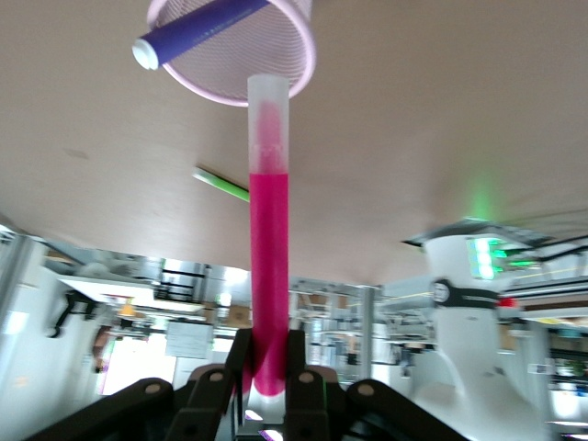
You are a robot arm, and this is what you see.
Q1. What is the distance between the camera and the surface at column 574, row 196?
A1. Approx. 52.0 centimetres

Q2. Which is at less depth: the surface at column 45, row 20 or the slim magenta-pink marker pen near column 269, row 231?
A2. The slim magenta-pink marker pen near column 269, row 231

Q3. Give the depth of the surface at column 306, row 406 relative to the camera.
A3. Approx. 10.1 centimetres

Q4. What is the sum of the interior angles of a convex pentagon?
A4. The interior angles of a convex pentagon sum to 540 degrees.

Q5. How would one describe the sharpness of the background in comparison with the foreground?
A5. Somewhat blurred

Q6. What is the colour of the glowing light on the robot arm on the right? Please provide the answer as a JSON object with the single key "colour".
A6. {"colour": "green"}

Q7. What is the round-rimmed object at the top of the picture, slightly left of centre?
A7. A mesh pen holder

